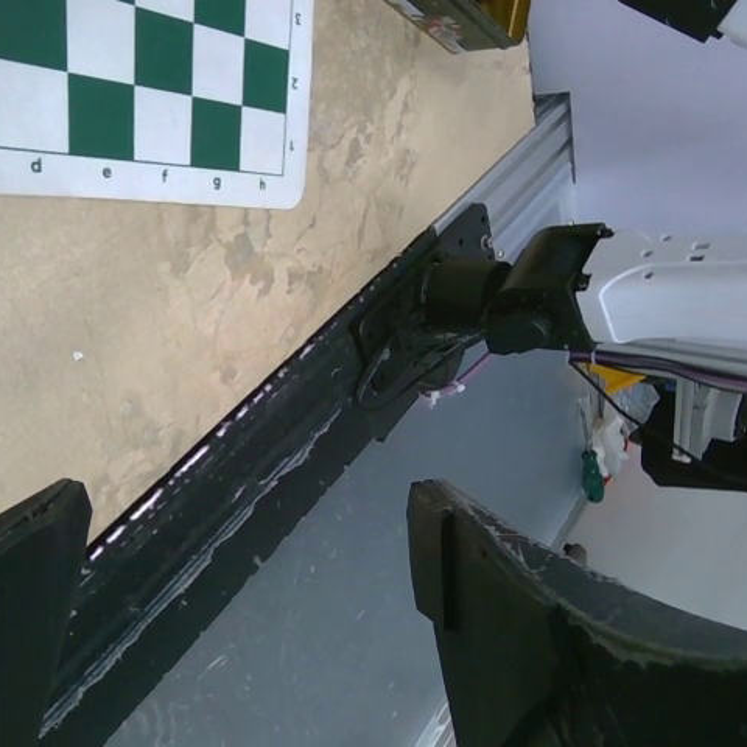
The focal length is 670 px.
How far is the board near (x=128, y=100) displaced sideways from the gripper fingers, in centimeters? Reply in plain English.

With respect to the gripper tips, the lateral displacement of the board near (x=128, y=100) is 7.5 cm to the left.

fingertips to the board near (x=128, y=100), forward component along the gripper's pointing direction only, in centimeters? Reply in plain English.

Projected onto the approach axis, the distance from the fingertips to the board near (x=128, y=100) comes to 25.0 cm.

